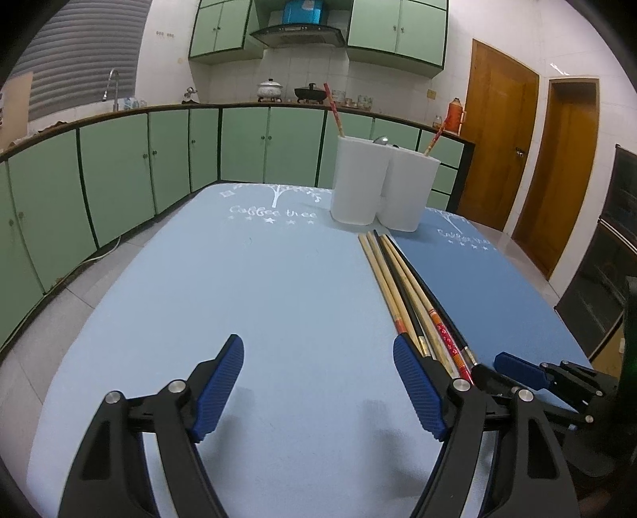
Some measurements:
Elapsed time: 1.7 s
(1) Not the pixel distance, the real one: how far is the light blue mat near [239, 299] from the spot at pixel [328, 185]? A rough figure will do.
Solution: 1887 mm
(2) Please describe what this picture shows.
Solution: Black gripper jaws with blue pads extend over a light blue covered table holding a bundle of chopsticks and two white containers, with green cabinets and brown doors in the background.
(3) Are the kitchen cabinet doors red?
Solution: No, they are not.
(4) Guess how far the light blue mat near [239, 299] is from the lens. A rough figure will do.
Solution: 200 mm
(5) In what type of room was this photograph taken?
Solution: A kitchen.
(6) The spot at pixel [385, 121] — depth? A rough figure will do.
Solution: 1539 mm
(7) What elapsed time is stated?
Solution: 1.7 s
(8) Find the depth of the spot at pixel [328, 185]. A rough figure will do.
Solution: 1932 mm
